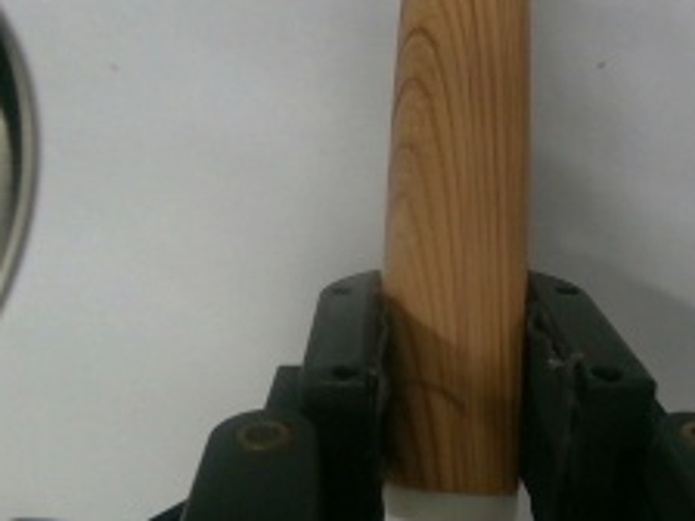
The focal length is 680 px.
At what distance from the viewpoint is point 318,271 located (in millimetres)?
138

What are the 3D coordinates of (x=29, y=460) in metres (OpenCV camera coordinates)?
(-0.067, 0.042, 0.143)

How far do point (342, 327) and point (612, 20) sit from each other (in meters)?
0.09

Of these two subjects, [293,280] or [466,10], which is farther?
[293,280]

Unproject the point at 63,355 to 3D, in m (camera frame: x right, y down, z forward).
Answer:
(-0.061, 0.021, 0.147)

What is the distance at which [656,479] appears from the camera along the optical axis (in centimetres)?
6.6

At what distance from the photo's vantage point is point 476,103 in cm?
9.4

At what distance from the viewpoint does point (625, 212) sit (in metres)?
0.13

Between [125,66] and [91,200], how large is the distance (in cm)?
3.2

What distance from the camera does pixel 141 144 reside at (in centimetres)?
15.4

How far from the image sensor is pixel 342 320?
8.8 cm

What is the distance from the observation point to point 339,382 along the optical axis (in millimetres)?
74

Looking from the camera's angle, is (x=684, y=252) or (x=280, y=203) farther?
(x=280, y=203)

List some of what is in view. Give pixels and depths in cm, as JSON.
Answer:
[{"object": "wooden handle", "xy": [460, 209], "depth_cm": 9.2}]

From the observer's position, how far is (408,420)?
8.8cm

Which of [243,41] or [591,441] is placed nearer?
[591,441]

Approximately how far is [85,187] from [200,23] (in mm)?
45
